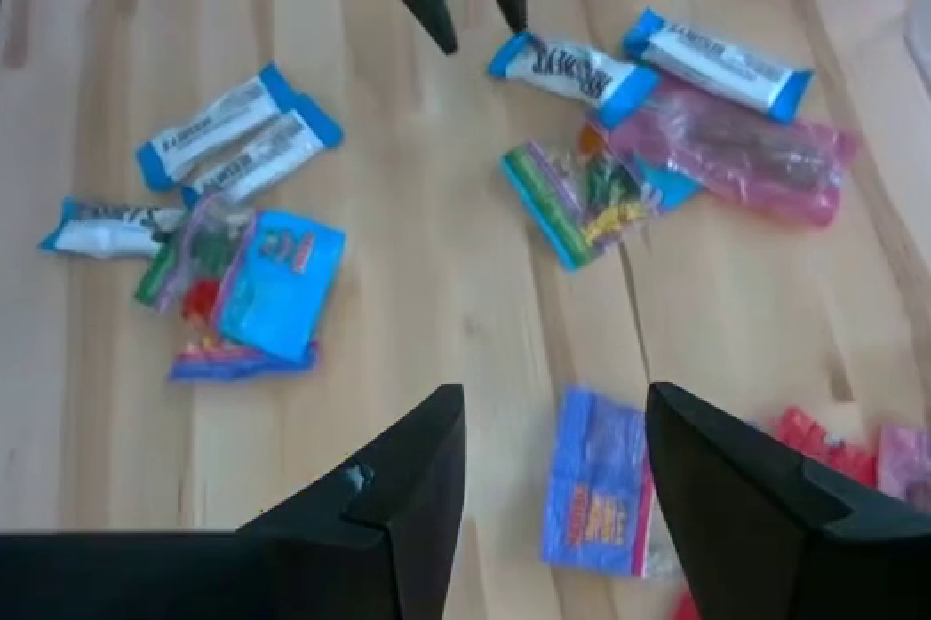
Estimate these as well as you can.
Centering the claw on the purple packet at <599, 480> means moving it 2.4 centimeters right and 9.6 centimeters down.
The fingertips would draw level with the purple packet at <599, 480> after a forward move of 11.2 centimeters.
